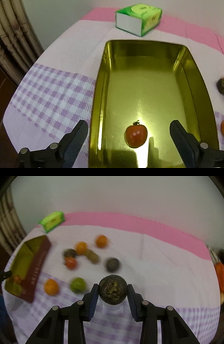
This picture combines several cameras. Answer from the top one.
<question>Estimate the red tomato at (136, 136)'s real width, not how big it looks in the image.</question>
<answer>34 mm</answer>
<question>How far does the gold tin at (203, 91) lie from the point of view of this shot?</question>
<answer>173 mm</answer>
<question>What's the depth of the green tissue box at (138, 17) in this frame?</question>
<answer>268 mm</answer>
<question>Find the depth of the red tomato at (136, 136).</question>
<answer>149 mm</answer>
